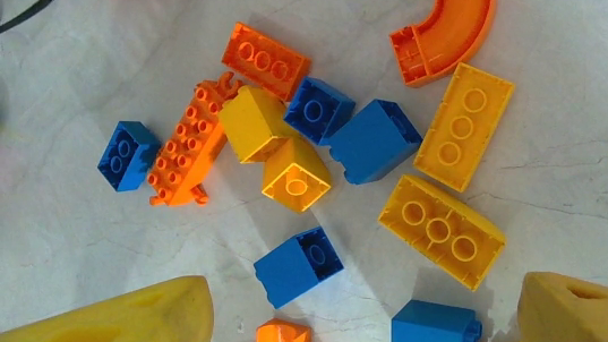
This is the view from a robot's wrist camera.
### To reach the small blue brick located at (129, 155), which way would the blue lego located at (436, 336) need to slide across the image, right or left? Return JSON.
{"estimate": "left"}

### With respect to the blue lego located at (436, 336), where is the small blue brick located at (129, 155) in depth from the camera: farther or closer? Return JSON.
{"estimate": "farther"}

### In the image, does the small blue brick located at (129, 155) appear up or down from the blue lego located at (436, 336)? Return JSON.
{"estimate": "up"}

